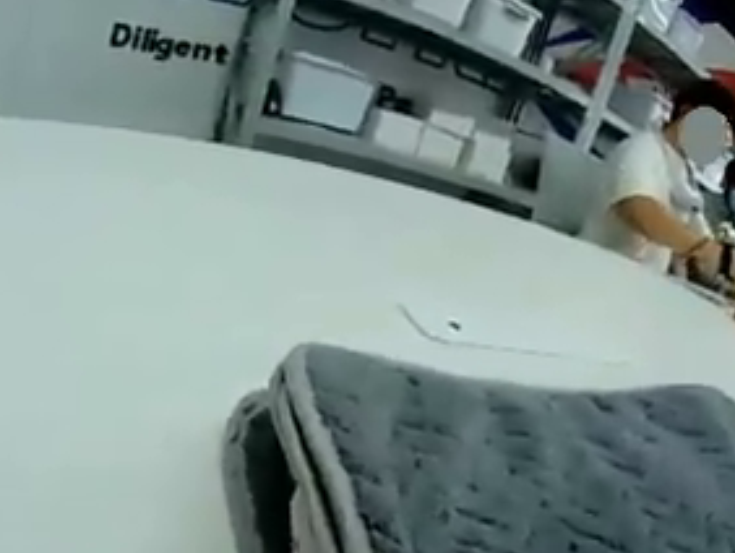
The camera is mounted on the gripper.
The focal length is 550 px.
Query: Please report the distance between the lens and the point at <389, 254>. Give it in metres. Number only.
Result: 0.522
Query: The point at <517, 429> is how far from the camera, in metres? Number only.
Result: 0.204
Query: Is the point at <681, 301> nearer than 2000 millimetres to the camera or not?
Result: Yes.
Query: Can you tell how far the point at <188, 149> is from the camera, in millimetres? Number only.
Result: 743
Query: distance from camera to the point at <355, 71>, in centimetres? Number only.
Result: 219.3
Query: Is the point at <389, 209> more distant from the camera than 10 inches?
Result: Yes.
